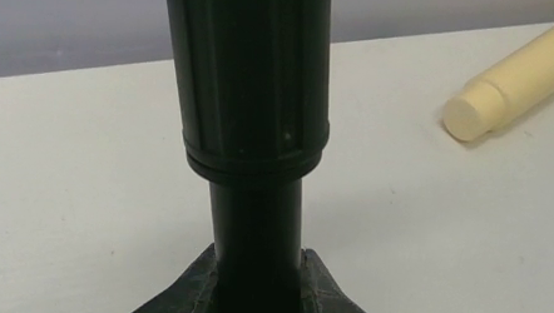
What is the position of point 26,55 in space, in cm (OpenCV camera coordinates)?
(-13.2, -5.3, 29.2)

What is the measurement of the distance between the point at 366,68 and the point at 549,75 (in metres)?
0.103

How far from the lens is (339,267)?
9.34 inches

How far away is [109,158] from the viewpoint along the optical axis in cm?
25.9

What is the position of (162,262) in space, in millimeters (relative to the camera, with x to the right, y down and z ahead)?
(-48, 45, 228)

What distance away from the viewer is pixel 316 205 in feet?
0.841

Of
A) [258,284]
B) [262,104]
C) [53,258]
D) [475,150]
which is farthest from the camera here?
[475,150]

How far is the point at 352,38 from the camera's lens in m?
0.356

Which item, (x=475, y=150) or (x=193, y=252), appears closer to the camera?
(x=193, y=252)

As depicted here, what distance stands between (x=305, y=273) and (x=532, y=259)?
180 millimetres

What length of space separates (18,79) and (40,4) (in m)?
0.040

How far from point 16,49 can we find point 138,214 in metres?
0.119

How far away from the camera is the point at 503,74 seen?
0.295 meters

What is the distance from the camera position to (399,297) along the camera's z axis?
23.1cm

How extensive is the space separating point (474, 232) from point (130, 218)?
161mm

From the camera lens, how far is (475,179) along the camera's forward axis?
280 mm

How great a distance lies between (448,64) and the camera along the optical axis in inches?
13.32

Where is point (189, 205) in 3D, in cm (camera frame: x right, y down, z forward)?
(-4.0, 2.3, 24.7)

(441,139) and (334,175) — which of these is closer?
(334,175)

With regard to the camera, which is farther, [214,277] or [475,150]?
[475,150]

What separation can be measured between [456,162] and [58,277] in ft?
0.662

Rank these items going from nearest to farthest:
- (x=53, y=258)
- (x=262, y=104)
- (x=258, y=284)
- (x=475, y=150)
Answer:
(x=262, y=104), (x=258, y=284), (x=53, y=258), (x=475, y=150)

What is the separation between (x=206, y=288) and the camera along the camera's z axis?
0.344ft
